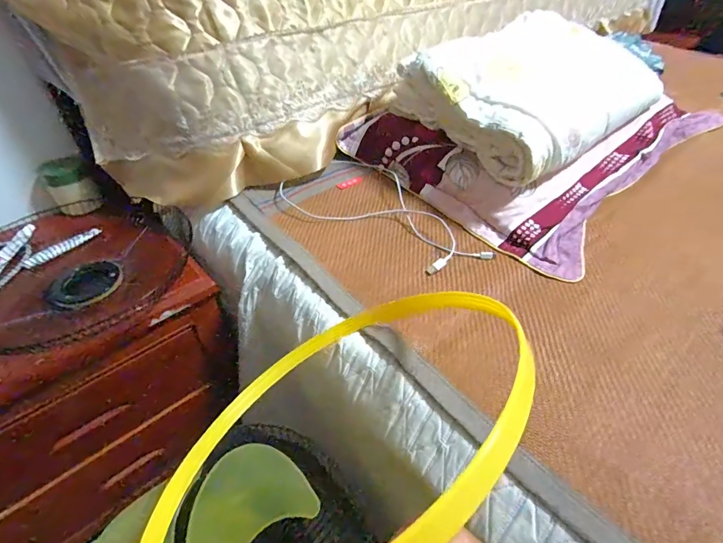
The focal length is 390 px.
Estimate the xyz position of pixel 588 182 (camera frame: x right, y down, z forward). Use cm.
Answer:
(38.1, -15.0, 65.0)

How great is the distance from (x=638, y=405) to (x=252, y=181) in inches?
24.61

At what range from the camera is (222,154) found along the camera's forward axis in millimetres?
650

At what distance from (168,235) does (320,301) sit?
0.34 meters

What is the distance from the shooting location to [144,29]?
55.9cm

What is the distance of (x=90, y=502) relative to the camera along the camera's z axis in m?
0.69

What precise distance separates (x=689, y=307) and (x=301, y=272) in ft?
1.66

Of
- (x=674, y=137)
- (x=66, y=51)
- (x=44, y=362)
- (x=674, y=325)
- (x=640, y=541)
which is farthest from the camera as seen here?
(x=674, y=137)

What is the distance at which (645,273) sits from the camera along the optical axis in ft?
1.77

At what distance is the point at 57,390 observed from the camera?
1.878ft

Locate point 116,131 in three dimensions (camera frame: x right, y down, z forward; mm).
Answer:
(-414, -237, 673)

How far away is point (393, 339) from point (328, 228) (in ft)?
0.77

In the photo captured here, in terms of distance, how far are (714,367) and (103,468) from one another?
0.91 metres

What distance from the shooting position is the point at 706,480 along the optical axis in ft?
1.13

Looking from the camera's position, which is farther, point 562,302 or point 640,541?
point 562,302

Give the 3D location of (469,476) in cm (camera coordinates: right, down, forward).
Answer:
(5.3, 10.0, 19.1)

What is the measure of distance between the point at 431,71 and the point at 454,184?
6.92 inches

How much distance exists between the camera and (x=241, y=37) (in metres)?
0.61

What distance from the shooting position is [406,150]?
709 mm

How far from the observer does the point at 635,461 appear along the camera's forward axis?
1.180ft

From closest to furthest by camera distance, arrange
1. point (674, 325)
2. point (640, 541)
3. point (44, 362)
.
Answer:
point (640, 541)
point (674, 325)
point (44, 362)

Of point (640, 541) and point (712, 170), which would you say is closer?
point (640, 541)

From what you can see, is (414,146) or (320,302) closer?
(320,302)
